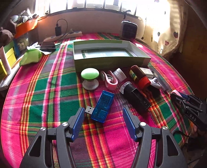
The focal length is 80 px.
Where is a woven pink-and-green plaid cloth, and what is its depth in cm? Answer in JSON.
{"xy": [54, 90], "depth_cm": 14.7}
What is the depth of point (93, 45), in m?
0.278
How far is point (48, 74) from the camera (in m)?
0.175
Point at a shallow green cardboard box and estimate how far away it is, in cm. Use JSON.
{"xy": [109, 62], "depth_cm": 19.1}
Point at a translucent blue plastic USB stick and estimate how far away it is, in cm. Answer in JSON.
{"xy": [102, 108], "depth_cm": 12.1}
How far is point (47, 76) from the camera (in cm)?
17.1
